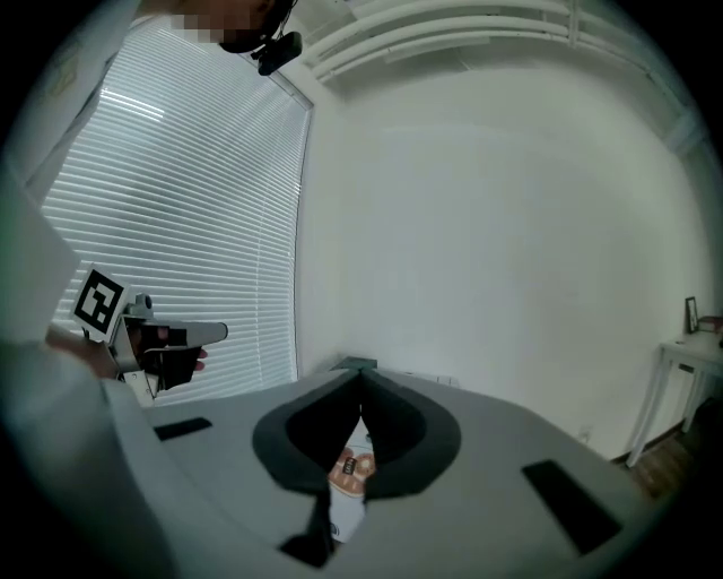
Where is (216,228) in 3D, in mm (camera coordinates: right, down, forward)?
(-468, -189, 434)

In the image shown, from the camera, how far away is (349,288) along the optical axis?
90.7 cm

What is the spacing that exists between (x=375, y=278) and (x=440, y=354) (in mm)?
457

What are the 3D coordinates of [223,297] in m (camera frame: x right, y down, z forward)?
(-0.442, 0.032, 0.455)

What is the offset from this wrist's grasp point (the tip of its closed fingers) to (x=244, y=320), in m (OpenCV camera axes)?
(-0.398, 0.060, 0.410)

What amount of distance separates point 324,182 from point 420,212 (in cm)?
57.7

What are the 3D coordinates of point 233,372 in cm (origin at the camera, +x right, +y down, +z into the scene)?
(-42.7, 28.1, 45.3)

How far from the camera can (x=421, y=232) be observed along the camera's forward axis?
73.3cm

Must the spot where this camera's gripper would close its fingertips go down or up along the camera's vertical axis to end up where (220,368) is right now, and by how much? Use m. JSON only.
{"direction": "down", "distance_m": 0.200}

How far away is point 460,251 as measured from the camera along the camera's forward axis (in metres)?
0.649

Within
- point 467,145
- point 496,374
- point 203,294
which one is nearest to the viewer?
point 203,294

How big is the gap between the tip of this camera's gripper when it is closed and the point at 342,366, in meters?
0.628

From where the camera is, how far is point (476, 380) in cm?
58.5

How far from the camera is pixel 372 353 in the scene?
0.825m

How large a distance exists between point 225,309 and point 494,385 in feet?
3.419

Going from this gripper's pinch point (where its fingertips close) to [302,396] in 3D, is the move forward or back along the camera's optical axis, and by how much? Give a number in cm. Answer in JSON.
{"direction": "back", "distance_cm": 3.7}

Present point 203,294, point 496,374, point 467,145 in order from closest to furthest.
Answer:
point 203,294 < point 496,374 < point 467,145

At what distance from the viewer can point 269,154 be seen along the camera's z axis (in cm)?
58.5

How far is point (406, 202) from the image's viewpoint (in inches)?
30.42

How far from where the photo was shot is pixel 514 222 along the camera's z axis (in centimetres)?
53.7

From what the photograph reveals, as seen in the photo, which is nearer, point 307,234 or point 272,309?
point 272,309

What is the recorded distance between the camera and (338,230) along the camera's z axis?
3.164 ft

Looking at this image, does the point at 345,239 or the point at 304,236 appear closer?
the point at 304,236

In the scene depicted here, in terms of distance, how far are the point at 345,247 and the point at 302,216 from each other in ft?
0.949

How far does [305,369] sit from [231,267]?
0.508 metres

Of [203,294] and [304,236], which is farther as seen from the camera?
[304,236]

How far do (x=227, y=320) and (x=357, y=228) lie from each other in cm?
73.4
